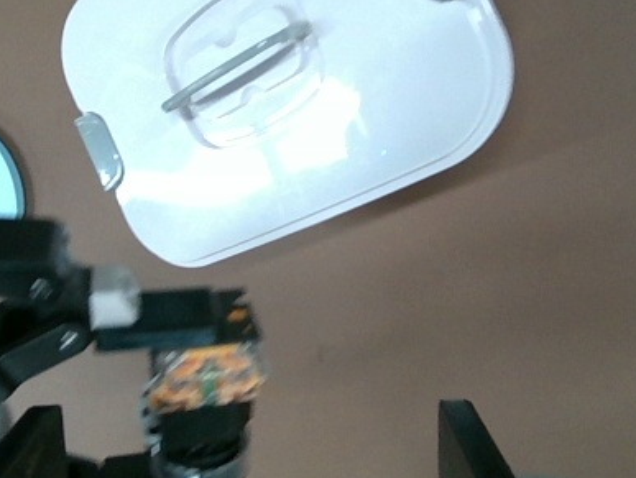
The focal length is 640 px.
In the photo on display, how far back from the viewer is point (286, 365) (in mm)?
687

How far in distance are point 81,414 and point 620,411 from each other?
67.3 cm

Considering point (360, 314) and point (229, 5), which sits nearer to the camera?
point (229, 5)

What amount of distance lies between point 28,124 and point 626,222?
672 mm

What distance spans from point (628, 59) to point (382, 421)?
15.72 inches

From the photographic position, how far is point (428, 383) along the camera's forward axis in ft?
2.01

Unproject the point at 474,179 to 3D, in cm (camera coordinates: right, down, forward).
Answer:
(13.0, -5.0, 53.6)

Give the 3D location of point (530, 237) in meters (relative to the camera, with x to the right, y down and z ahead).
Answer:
(0.173, -0.002, 0.528)

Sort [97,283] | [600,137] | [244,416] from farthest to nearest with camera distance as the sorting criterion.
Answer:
[600,137], [244,416], [97,283]

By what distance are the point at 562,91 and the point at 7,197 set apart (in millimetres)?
676

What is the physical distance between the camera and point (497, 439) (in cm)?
59.6

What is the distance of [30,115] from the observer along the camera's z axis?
765 millimetres

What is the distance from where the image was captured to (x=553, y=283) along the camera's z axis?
1.742 feet

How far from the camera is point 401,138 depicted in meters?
0.39

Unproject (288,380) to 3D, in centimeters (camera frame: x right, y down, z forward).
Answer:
(-3.2, 14.9, 69.2)

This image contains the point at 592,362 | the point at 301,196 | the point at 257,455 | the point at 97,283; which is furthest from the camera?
the point at 257,455

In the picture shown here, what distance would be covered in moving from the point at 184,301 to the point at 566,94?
0.35 m

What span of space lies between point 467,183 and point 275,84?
0.20 meters

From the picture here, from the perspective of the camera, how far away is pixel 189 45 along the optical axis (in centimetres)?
44.6

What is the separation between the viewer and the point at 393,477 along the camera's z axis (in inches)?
26.14

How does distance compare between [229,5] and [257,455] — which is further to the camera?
[257,455]

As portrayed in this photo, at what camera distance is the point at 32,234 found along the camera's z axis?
24.3 centimetres

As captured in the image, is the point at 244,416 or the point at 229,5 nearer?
the point at 244,416
